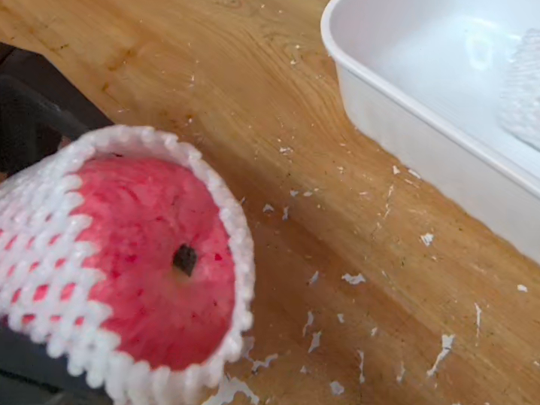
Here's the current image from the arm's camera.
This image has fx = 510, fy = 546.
What is the depth value of the netted apple at pixel (156, 262) (meters)?
Answer:
0.139
Can you estimate how wide the netted apple at pixel (156, 262) actually is (meters)?
Answer:
0.079
